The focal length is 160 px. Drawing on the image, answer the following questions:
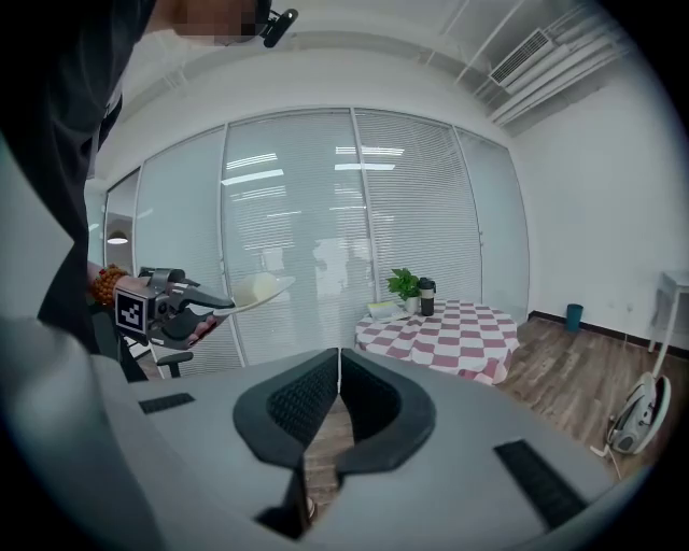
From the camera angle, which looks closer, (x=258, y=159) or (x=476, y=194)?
(x=258, y=159)

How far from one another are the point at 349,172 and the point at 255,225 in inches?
31.59

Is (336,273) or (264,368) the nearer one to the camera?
(264,368)

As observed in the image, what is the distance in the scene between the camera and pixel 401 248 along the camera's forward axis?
47.19 inches

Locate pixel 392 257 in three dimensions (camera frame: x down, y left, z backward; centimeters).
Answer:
(-10.9, -37.1, -119.4)

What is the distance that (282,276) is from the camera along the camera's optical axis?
3.672 ft

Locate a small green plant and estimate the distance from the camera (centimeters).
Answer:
(405, 283), 91.3 centimeters

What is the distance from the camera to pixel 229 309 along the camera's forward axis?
0.803 feet

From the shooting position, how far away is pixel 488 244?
129.6 centimetres

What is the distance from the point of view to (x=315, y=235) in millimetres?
1131

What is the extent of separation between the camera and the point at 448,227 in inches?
48.89

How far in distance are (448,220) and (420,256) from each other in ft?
1.47

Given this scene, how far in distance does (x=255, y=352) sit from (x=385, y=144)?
201.1 cm

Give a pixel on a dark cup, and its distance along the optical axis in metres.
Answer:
[427, 297], 0.832 metres

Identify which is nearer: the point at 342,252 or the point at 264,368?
the point at 264,368

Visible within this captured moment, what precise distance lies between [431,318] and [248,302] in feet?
2.89

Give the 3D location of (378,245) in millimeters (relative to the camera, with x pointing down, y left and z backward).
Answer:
(-194, -260, -1176)

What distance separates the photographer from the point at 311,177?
110.3cm

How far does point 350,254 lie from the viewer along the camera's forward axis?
1.17m
